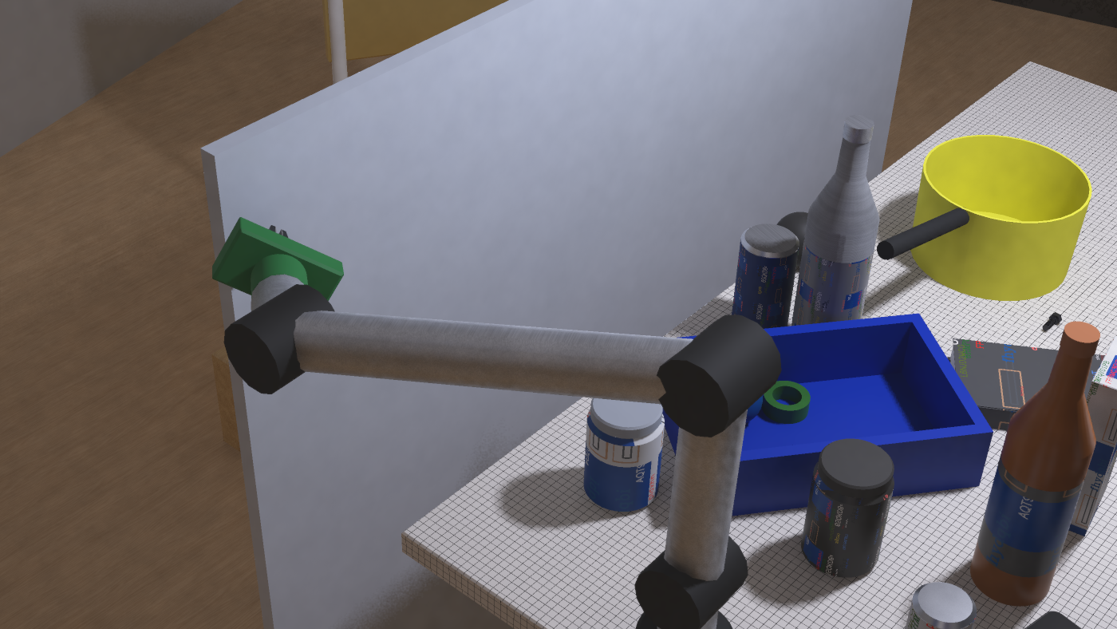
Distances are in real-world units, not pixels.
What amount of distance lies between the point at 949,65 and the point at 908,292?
247.2 centimetres

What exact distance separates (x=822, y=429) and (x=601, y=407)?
0.941 ft

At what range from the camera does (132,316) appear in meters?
3.177

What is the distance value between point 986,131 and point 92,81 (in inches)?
97.83

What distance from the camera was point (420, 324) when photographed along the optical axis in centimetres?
126.1

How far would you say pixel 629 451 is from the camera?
1.489 metres

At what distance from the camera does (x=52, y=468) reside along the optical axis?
2.809 meters

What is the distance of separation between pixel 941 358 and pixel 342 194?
2.151 ft

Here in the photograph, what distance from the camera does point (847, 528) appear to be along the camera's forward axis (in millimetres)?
1436

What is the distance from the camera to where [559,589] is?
1.461 metres

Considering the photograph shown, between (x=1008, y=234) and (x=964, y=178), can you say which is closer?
(x=1008, y=234)

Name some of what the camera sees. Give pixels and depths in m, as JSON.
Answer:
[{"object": "bottle", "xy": [1039, 480], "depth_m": 1.365}]

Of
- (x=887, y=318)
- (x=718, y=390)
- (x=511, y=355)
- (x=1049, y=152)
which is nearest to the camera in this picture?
(x=718, y=390)

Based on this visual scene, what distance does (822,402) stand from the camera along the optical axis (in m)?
1.686

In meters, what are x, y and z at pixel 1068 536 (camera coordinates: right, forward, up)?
(0.510, 1.536, -0.222)

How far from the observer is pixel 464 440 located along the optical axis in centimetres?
195.2

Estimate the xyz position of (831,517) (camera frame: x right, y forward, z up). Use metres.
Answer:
(0.256, 1.437, -0.190)
